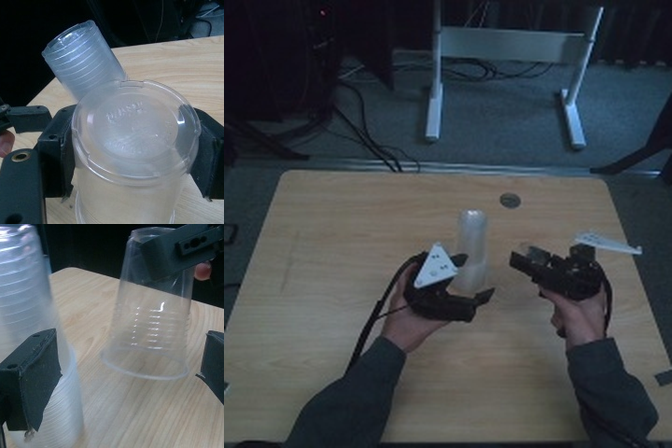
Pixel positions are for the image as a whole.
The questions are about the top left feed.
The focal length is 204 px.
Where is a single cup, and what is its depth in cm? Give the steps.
Position in the image: (135, 140)
Endpoints: (75, 152), (196, 152)
Span in pixels = 196 - 75 = 121 px
True span ≈ 4.7 cm
Distance from the camera = focal length × true span / span in pixels = 204 × 4.7 / 121 = 7.9 cm
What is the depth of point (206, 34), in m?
1.571
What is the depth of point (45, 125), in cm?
18.0
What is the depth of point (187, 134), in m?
0.081
